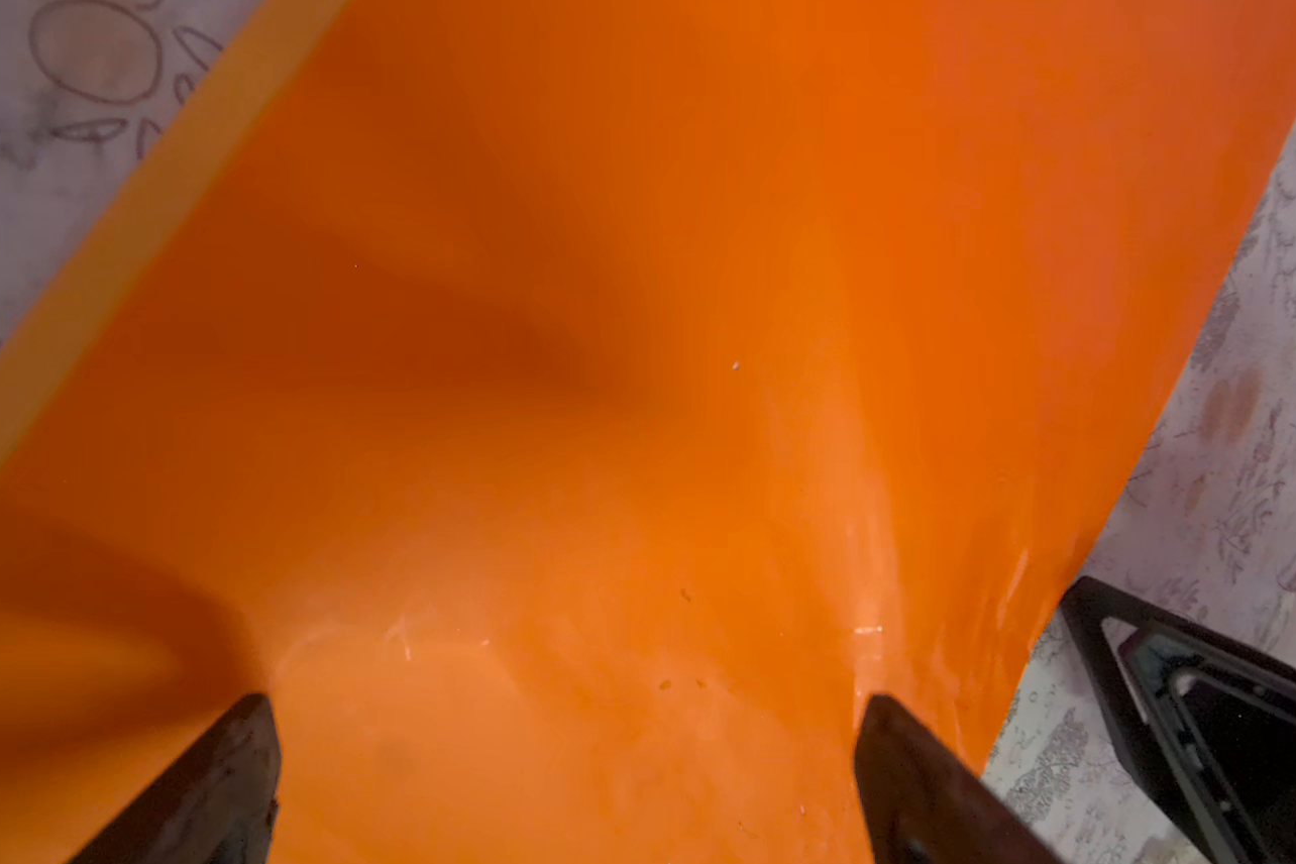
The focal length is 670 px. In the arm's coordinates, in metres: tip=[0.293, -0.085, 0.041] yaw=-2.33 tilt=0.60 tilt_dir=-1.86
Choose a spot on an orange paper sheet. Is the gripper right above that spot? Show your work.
Orange paper sheet: at (574, 400)
Where the gripper would land: (473, 612)
Error right in the image ≈ 0.019 m
Error up in the image ≈ 0.034 m
Image right, in the arm's axes = (cos(yaw), sin(yaw)) = (cos(-2.33), sin(-2.33)) = (-0.688, -0.725)
Image up, in the arm's axes = (-sin(yaw), cos(yaw)) = (0.725, -0.688)
Move = error right * image right + error up * image up = 0.019 * (-0.688, -0.725) + 0.034 * (0.725, -0.688) = (0.012, -0.037) m
New position = tip + move = (0.293, -0.085) + (0.012, -0.037) = (0.305, -0.122) m
Length of the move = sqrt(0.012^2 + (-0.037)^2) = 0.039 m
Lined up (within 0.02 m)? 0.039 >= 0.02, so no
